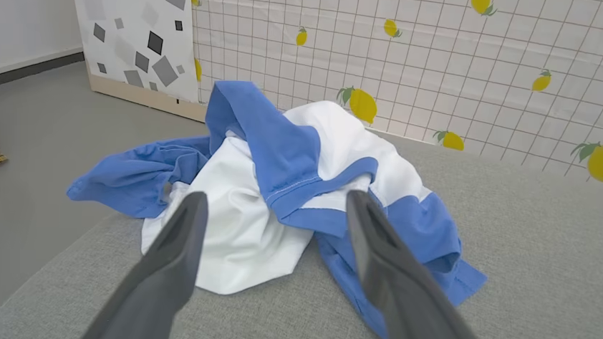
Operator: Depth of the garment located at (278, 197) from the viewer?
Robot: ~24.5 cm
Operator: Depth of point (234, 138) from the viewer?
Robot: ~27.0 cm
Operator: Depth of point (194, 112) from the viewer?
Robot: ~120.8 cm
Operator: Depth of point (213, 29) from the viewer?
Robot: ~103.5 cm
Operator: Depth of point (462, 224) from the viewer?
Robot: ~33.8 cm
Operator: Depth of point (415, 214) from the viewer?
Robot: ~23.9 cm
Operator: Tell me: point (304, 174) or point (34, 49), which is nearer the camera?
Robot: point (304, 174)
